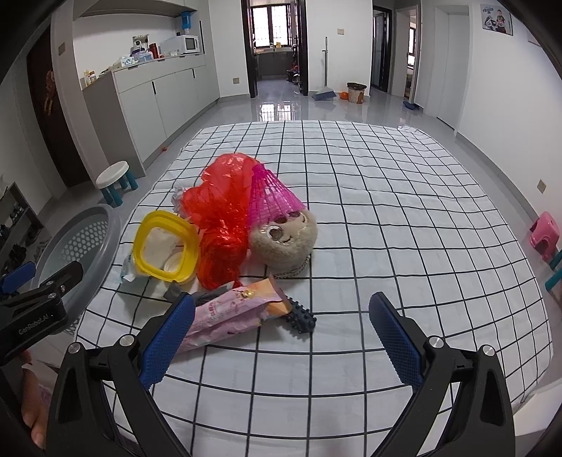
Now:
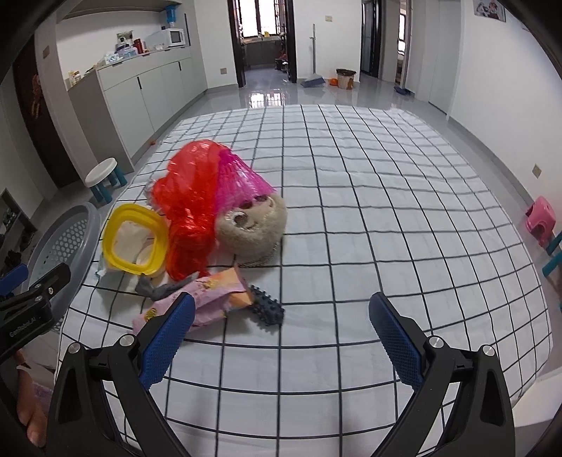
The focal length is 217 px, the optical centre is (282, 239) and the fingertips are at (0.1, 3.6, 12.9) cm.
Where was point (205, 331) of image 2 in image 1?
[239, 338]
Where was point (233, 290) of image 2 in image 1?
[270, 300]
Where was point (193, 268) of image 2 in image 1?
[227, 277]
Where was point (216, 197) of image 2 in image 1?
[250, 210]
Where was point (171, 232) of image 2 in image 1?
[205, 242]
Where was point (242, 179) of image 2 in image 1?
[276, 195]
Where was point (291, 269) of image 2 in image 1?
[320, 281]
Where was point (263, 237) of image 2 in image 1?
[297, 251]
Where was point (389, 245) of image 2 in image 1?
[407, 261]
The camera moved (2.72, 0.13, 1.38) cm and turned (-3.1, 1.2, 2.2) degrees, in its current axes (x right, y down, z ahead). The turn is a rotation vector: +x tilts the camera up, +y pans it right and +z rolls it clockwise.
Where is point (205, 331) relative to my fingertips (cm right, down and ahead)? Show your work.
In image 1: (239, 338)
Lens distortion: too large to triangulate
Estimated depth ~ 17.1 cm
Right of the camera ~ -6.8 cm
Down from the camera ~ 8.1 cm
From the fingertips = (right, down, depth) - fingertips = (-6.8, 8.1, 17.1) - (0.1, 3.6, 12.9) = (-6.9, 4.5, 4.2) cm
If I closed now, would that point be between the fingertips? no
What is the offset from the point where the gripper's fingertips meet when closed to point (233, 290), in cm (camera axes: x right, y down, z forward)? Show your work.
In image 1: (270, 300)
Lens distortion: small
With the camera's turn undone = (270, 300) rotated by (3.1, -1.2, -2.2) degrees = (268, 288)
Parallax in x = 268 - 233 = 35 px
Pixels from centre = 268 - 282 = -14 px
Depth = (focal length * move right - pixels from centre * move ahead) / parallax = (217 * 2.72 - (-14) * 1.38) / 35 = (590.24 - (-19.32)) / 35 = 609.56 / 35 = 17.4 cm
Right of the camera ~ -4.1 cm
Down from the camera ~ 4.3 cm
From the fingertips = (right, down, depth) - fingertips = (-4.1, 4.3, 17.4) - (0.1, 3.6, 12.9) = (-4.2, 0.7, 4.5) cm
If I closed now, would that point be between the fingertips? no
